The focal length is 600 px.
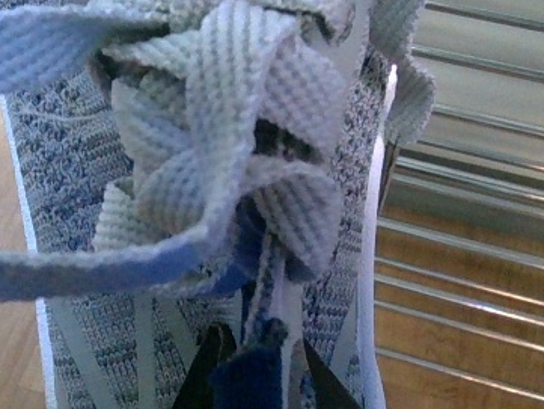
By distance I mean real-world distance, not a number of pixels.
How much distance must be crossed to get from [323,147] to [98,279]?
3.0cm

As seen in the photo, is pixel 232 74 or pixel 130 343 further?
pixel 130 343

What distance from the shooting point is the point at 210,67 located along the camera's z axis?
0.06 meters

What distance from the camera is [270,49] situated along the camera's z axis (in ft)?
0.21

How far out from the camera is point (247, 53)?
0.06 metres

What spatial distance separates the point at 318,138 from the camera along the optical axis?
0.07 meters

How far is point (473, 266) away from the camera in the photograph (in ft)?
2.47

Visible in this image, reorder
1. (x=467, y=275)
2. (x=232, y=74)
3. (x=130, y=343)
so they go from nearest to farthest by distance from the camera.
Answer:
(x=232, y=74)
(x=130, y=343)
(x=467, y=275)

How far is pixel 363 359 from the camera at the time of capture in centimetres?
11.7

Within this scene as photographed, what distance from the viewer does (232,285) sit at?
0.07 metres

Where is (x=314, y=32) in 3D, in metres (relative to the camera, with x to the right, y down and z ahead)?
(0.005, -0.020, 0.071)

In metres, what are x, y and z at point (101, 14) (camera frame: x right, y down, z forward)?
(-0.019, -0.021, 0.066)

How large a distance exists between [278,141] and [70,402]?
0.197 ft

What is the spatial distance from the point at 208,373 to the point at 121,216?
0.077 feet

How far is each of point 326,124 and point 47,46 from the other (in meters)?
0.03

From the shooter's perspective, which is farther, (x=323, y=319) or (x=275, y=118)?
(x=323, y=319)

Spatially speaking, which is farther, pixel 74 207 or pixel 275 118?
pixel 74 207

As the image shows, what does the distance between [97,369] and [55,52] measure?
0.06 meters

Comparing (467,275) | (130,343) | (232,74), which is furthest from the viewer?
(467,275)

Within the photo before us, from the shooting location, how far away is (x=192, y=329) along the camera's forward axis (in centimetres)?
9.4

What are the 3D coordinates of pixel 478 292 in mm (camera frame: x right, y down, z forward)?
(237, 102, 733)

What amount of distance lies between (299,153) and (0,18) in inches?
1.43

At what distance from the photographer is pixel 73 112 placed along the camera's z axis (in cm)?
10.0
